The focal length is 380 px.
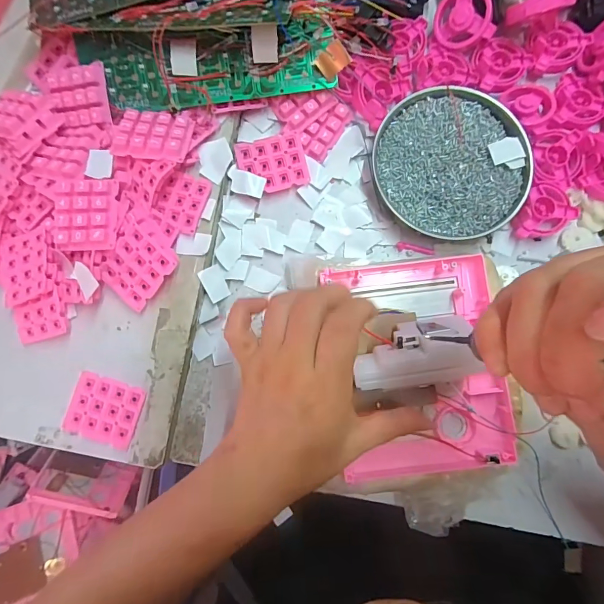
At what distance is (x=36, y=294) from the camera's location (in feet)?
1.049

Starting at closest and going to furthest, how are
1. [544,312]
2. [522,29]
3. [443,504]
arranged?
[544,312], [443,504], [522,29]

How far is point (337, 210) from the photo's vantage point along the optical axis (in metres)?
0.350

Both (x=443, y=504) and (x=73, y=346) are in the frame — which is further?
(x=73, y=346)

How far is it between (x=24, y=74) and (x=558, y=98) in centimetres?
48.6

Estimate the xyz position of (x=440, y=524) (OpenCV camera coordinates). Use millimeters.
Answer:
(107, 172, 295)

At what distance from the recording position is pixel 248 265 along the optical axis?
348 millimetres

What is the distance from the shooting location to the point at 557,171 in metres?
0.340

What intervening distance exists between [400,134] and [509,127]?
0.096 meters

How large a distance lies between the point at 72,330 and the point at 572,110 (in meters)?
0.488

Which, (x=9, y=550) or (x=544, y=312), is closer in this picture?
(x=544, y=312)

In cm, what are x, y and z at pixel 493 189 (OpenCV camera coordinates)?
(16.7, -9.8, 33.3)

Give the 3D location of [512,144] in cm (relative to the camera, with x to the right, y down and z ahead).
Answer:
(18.6, -13.8, 33.6)

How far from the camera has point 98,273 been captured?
0.318 m

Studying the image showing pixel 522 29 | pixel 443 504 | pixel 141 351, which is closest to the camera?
pixel 443 504

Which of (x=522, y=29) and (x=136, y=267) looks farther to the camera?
(x=522, y=29)

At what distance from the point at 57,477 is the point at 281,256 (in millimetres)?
539

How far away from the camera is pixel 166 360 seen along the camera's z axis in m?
0.328

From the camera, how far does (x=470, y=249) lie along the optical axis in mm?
345

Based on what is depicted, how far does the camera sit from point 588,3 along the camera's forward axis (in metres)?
0.342

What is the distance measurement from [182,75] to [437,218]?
0.255 m

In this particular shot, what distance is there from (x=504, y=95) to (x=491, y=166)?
7.2 centimetres

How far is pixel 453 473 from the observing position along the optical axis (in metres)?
0.295
